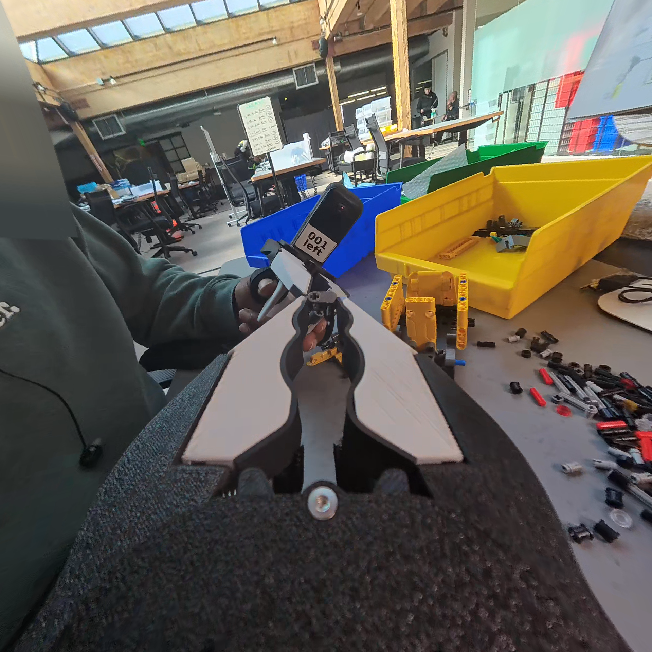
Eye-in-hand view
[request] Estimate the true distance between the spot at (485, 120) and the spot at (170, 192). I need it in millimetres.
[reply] About 4197 millimetres apart.
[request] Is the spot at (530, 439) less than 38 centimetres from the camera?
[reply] yep
